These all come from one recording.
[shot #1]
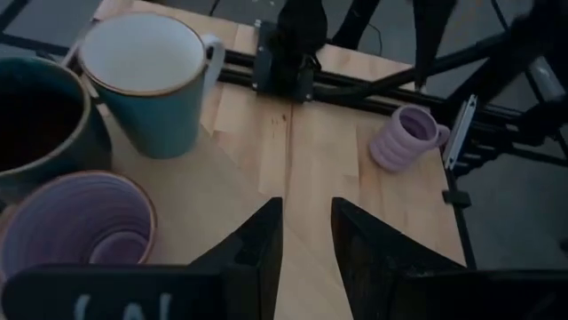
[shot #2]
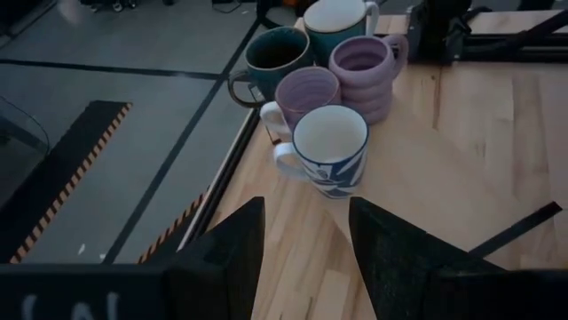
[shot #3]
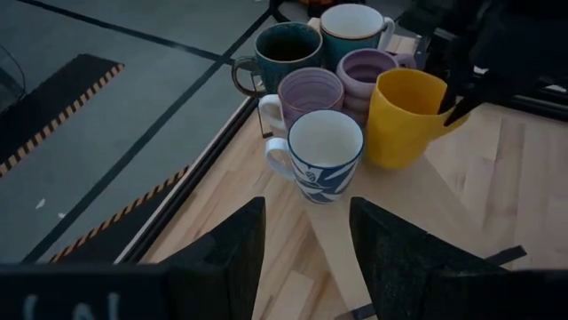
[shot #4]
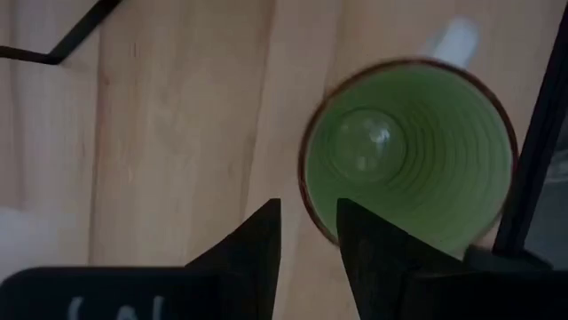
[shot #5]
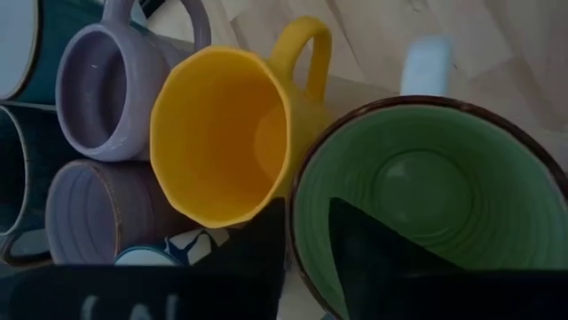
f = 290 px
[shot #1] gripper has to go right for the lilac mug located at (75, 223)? No
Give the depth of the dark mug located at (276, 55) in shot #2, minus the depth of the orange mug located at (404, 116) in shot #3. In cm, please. 17.4cm
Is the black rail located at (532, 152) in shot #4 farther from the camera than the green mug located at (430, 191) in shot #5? Yes
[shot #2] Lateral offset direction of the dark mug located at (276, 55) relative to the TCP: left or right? Left
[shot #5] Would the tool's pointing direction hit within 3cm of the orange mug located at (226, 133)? No
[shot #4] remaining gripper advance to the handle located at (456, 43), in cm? 12.9cm
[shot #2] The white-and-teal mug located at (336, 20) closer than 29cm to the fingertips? No
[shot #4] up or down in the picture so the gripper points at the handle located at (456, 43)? Up
